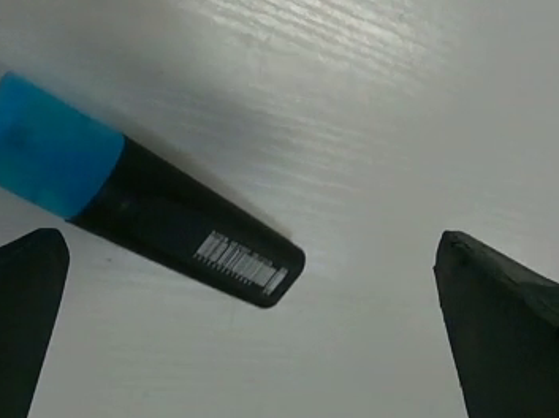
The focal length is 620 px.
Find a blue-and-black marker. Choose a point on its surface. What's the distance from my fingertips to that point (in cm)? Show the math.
Where the fingertips would meet: pixel (247, 241), depth ≈ 14.9 cm
Blue-and-black marker: pixel (26, 141), depth ≈ 14.6 cm
Forward = object depth - fingertip depth = 14.6 - 14.9 = -0.3 cm
Right of the fingertips ≈ -5.2 cm
Down from the fingertips ≈ -2.4 cm
Total distance = √(forward² + right² + down²) = √((-0.3)² + (-5.2)² + (-2.4)²) = 5.7 cm
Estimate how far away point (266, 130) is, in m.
0.185
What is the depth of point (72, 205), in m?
0.154
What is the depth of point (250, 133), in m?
0.183
